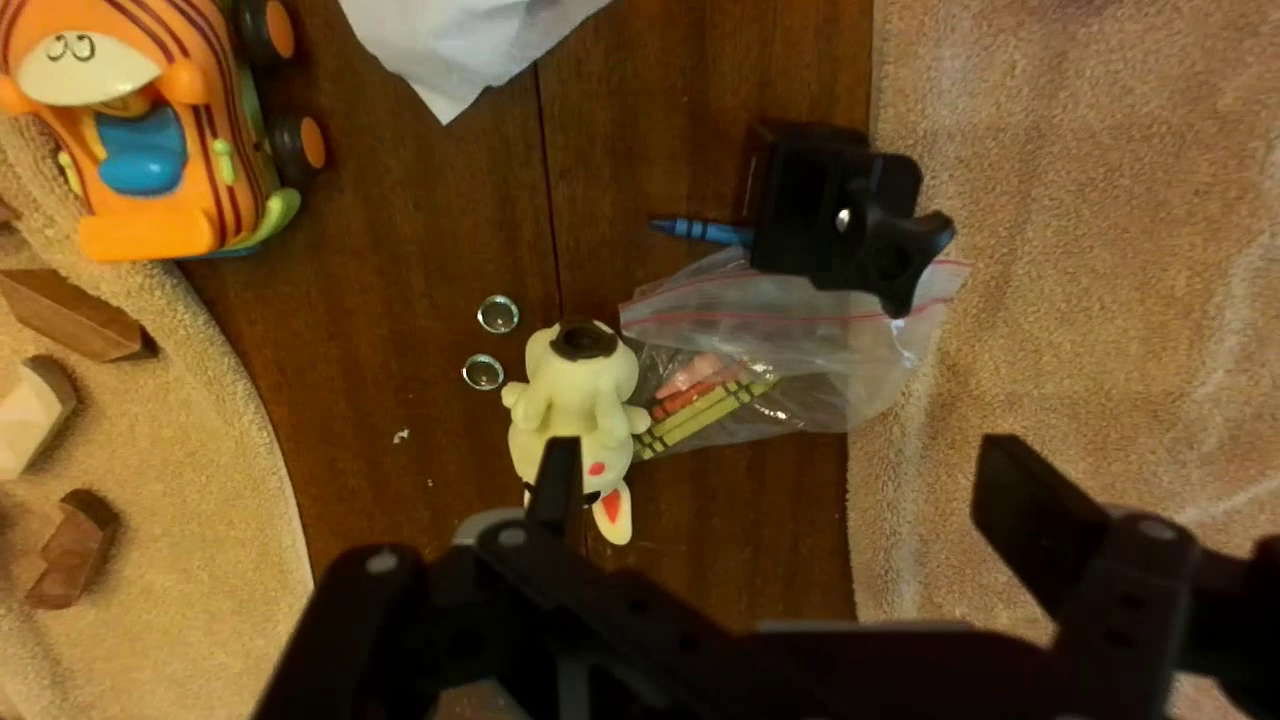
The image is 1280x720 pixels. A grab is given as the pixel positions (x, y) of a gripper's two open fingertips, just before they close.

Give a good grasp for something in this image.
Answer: [[40, 525], [130, 557]]

